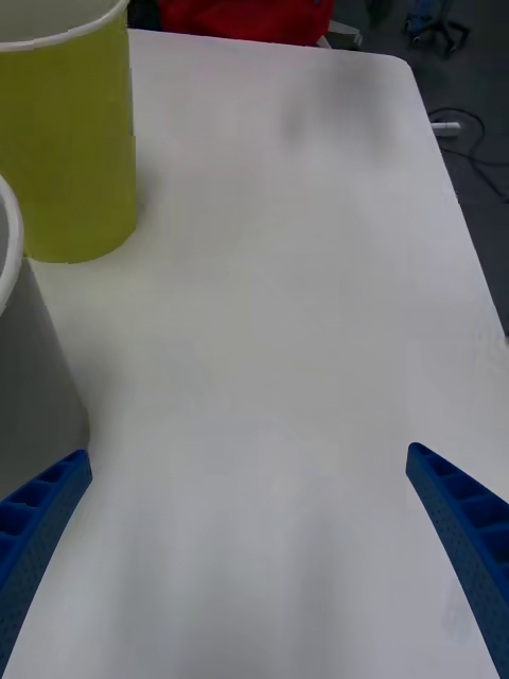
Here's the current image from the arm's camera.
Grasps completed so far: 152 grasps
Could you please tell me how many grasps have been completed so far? So far, 152 grasps have been completed.
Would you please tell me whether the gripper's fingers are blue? Yes, they are blue.
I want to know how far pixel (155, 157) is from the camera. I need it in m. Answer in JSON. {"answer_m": 0.568}
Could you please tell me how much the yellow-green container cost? I'm sorry, but the photo doesn't show what the container cost.
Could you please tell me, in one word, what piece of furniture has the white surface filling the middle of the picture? Table
